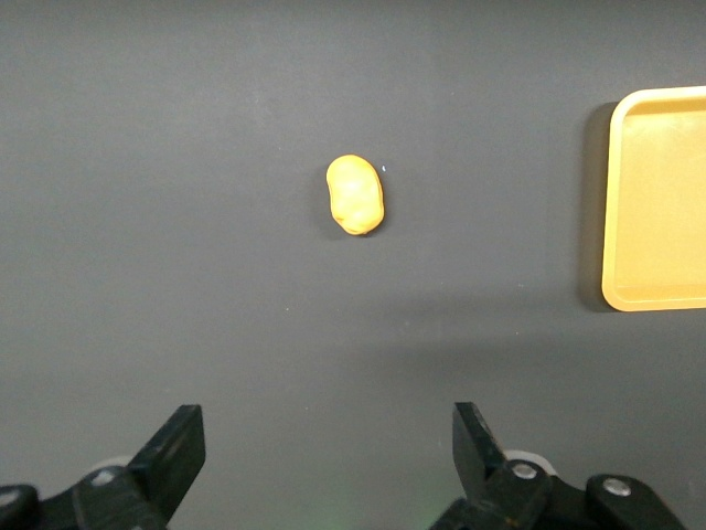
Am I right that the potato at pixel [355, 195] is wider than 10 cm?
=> No.
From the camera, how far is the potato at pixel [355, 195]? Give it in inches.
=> 19.7 in.
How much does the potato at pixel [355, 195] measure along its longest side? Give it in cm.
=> 9.5 cm.
